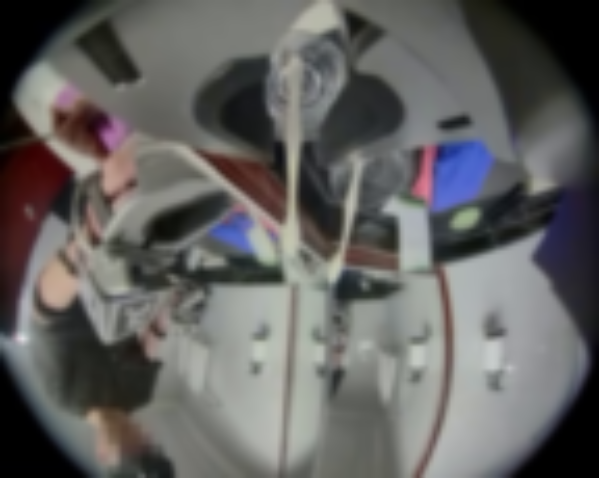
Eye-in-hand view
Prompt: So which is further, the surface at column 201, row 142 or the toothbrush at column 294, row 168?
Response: The toothbrush at column 294, row 168 lies farther out.

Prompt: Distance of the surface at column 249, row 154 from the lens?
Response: Estimated at 3.1 inches.

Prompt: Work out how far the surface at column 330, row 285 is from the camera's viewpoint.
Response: Somewhere near 7.8 inches.

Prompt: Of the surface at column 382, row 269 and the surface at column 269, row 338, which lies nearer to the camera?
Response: The surface at column 382, row 269 sits closer.

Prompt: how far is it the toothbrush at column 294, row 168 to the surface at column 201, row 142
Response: 2.7 inches

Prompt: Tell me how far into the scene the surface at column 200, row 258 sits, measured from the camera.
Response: Estimated at 32.4 inches.

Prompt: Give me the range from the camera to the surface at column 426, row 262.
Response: Roughly 8.7 inches.

